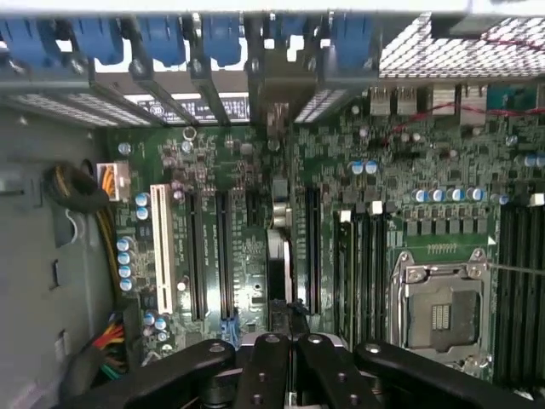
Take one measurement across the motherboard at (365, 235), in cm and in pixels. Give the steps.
Real size ≈ 27.4 cm
Opposite edges: (117, 242), (503, 232)
Apparent size = √((503 - 117)² + (242 - 232)²) = 386 px
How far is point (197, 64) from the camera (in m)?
0.117
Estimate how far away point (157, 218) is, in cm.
22.0
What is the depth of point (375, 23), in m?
0.108
